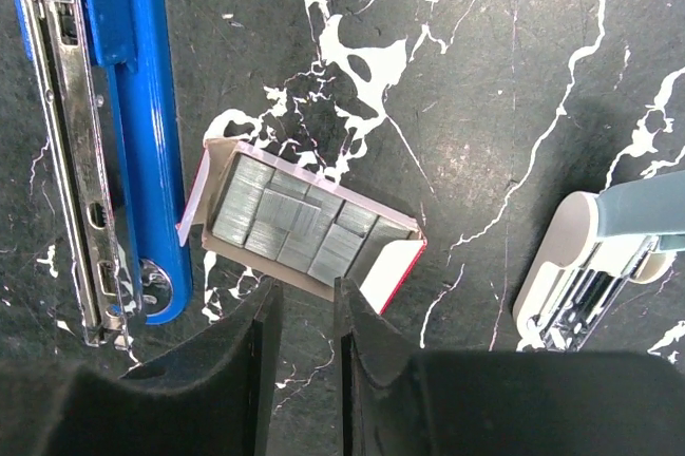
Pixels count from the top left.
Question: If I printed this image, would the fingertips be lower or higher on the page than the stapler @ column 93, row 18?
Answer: lower

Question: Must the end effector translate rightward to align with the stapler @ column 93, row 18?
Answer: no

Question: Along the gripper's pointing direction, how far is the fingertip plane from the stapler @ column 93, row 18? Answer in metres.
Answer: around 0.034 m

